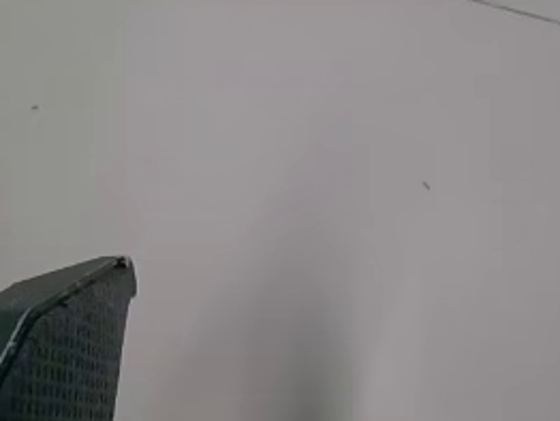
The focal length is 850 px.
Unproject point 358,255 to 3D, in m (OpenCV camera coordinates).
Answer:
(0.017, 0.010, 0.186)

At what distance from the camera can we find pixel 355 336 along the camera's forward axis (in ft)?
0.556

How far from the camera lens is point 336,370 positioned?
0.163 m

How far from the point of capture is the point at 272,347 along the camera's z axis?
0.164 metres

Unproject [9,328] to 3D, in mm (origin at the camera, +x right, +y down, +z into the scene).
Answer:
(-23, 10, 73)

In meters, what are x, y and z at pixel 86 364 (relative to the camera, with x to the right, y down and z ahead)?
(-0.019, 0.016, 0.086)

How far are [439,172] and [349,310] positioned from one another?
5.5 cm

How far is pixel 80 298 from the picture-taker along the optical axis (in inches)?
3.33

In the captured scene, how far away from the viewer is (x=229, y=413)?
152 mm

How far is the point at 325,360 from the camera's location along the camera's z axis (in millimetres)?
164

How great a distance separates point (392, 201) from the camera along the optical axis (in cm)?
20.1

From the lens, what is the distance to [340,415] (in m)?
0.156

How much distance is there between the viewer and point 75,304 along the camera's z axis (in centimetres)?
8.4
